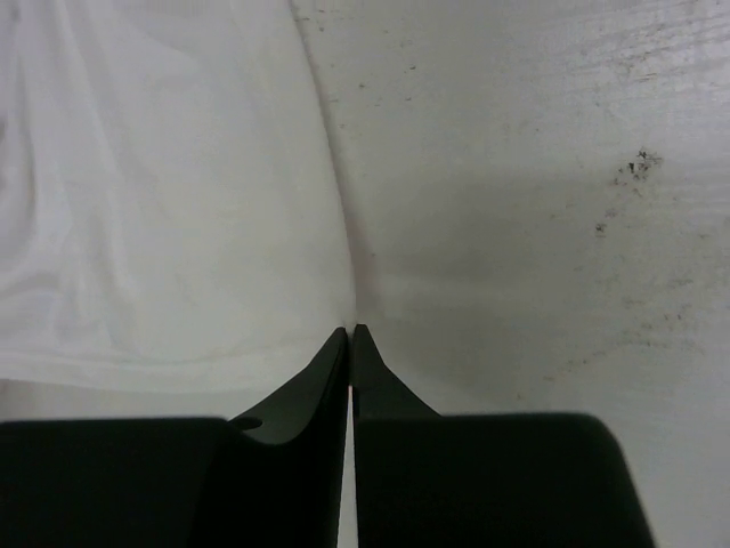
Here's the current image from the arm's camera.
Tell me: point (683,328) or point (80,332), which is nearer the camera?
point (683,328)
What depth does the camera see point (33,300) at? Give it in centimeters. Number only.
27.1
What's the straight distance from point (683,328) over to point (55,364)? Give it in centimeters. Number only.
32.7
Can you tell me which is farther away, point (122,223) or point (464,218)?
point (122,223)
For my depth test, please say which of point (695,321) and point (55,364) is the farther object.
point (55,364)
